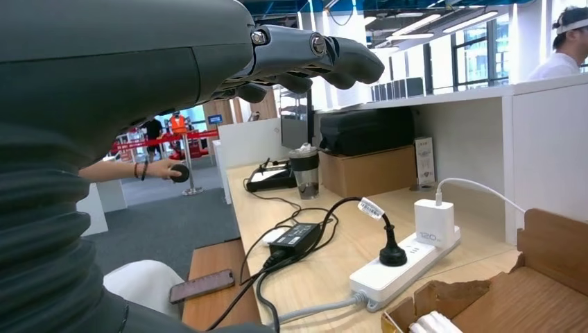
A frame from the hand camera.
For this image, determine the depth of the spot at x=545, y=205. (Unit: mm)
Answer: 466 mm
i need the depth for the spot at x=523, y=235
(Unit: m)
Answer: 0.282 m
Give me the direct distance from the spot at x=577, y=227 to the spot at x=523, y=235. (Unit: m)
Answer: 0.052 m
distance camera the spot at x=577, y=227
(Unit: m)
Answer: 0.234 m
